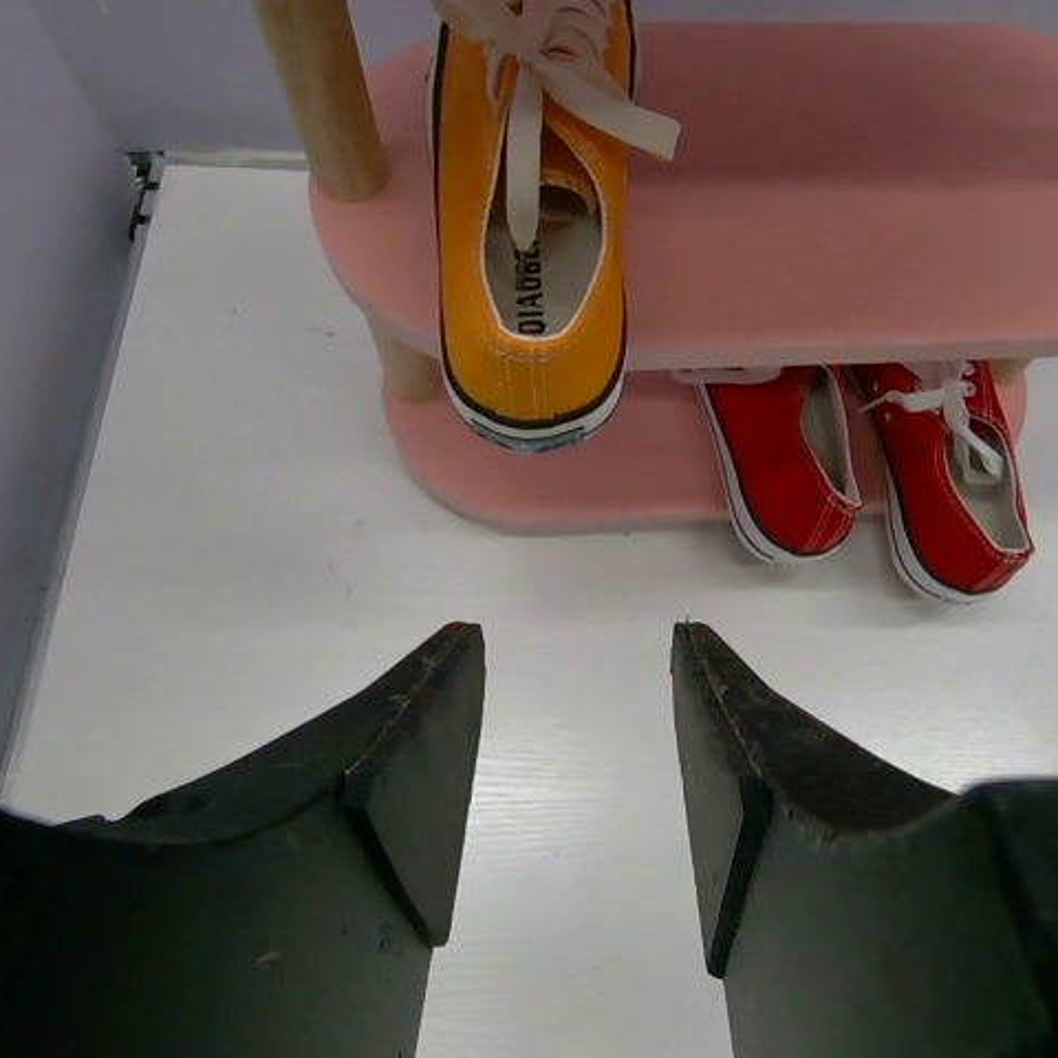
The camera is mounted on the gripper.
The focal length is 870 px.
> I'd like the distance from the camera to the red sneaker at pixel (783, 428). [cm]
Depth: 46.3 centimetres.
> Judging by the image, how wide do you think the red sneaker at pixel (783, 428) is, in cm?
Maybe 7.0 centimetres.
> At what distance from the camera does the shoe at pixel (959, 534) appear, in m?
That's 0.434 metres.
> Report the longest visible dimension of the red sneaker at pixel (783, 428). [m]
I'd guess 0.101 metres.
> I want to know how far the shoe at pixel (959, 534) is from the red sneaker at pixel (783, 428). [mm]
About 105 millimetres, straight-line.
